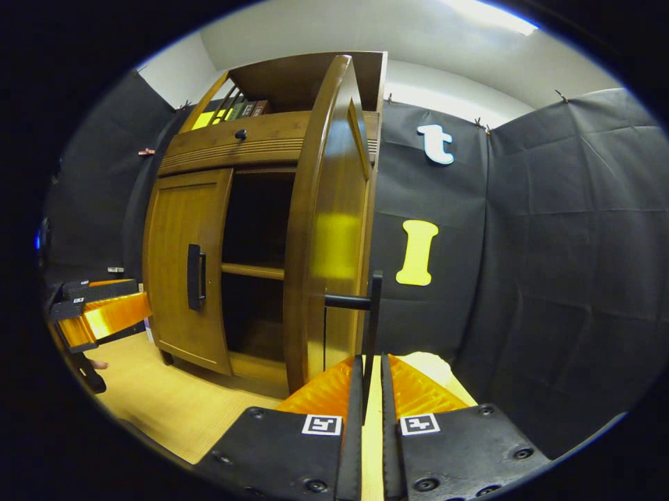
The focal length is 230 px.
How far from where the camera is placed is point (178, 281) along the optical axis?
1.341 ft

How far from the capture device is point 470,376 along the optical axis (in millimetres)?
810

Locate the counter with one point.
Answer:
(179, 410)

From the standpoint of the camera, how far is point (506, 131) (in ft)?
2.475

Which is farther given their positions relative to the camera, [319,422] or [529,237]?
[529,237]

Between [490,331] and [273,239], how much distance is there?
1025 millimetres

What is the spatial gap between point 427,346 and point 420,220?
730 millimetres

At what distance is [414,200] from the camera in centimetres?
96.3

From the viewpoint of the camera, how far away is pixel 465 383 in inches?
32.52

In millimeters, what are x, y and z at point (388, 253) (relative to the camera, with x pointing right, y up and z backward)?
(244, -16, -988)

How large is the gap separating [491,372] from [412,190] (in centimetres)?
105.1

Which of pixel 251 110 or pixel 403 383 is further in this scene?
pixel 251 110

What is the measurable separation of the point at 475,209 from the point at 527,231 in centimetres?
33.1

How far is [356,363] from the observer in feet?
0.386

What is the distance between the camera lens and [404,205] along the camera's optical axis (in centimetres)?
96.8

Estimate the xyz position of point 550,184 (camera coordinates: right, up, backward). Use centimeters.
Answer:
(80.4, 30.6, -51.0)

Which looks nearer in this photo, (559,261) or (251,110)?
(559,261)

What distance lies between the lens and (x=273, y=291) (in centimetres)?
75.7
